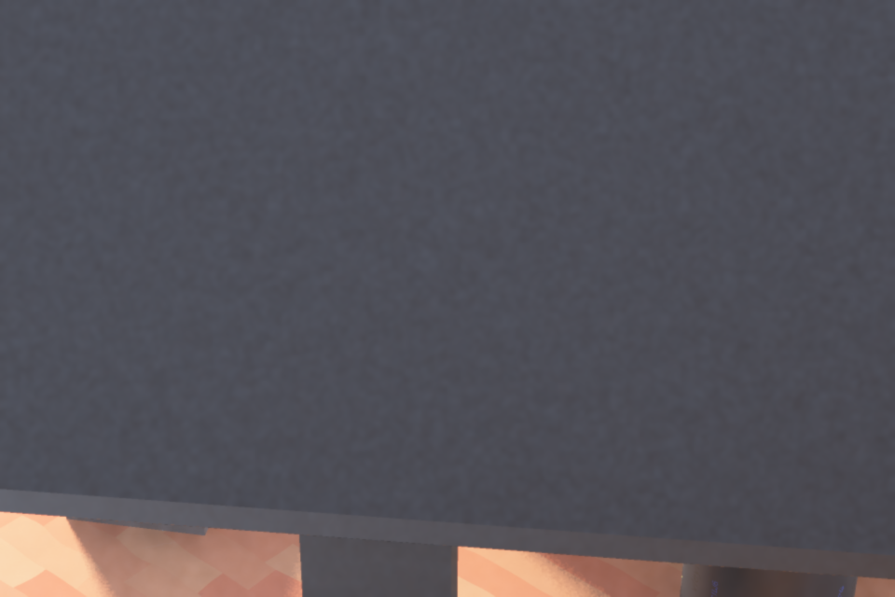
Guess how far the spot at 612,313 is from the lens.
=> It's roughly 580 mm from the lens.
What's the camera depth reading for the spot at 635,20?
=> It's about 525 mm away.
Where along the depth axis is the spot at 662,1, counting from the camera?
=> Approximately 521 mm.
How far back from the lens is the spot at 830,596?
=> Close to 754 mm.
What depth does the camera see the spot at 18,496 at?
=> I'd say 650 mm.
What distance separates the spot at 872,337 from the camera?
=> The spot at 872,337 sits about 575 mm away.
